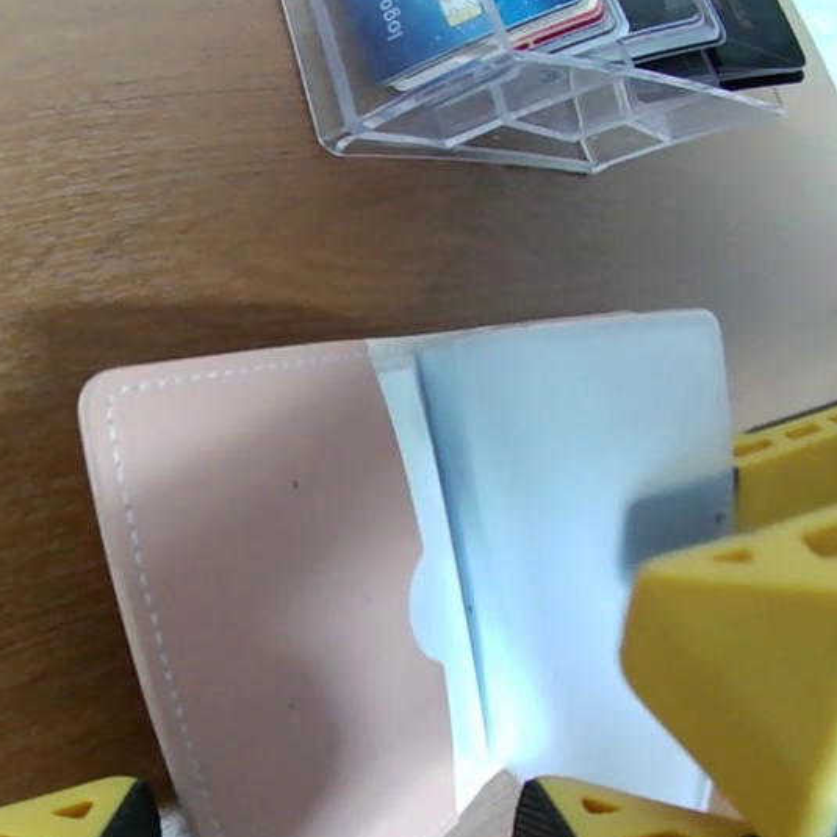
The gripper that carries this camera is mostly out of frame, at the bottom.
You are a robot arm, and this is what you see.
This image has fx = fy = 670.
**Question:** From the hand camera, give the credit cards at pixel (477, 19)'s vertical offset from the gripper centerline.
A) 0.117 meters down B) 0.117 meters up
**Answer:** B

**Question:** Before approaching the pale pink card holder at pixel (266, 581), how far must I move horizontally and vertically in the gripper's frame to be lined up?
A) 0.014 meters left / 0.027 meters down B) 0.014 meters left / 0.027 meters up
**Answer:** B

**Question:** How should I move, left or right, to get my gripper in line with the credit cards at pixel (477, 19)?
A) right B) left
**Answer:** A

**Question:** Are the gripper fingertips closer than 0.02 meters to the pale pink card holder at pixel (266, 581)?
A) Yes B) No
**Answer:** B

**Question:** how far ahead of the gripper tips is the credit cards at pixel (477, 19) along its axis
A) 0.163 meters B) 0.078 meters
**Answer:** B

